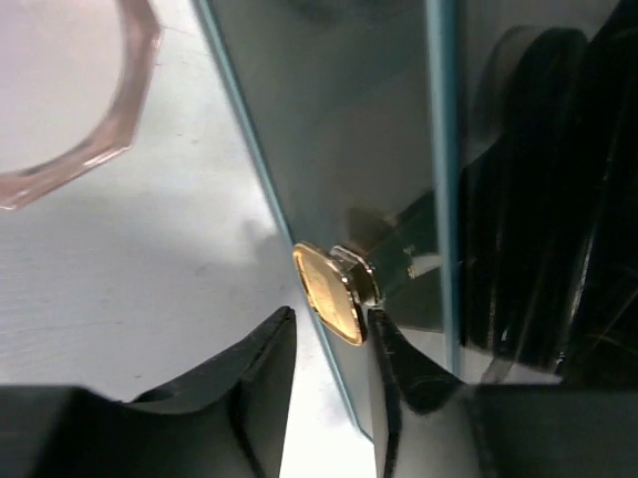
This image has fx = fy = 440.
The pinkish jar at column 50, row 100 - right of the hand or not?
No

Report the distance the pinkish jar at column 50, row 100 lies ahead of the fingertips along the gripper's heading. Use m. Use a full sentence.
The approach-axis offset between the TCP and the pinkish jar at column 50, row 100 is 0.013 metres.

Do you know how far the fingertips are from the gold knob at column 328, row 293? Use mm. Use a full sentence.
The separation between the fingertips and the gold knob at column 328, row 293 measures 12 millimetres.

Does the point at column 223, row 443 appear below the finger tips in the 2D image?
Yes.

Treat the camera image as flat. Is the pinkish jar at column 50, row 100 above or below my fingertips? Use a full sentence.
The pinkish jar at column 50, row 100 appears above the fingertips in the camera image.

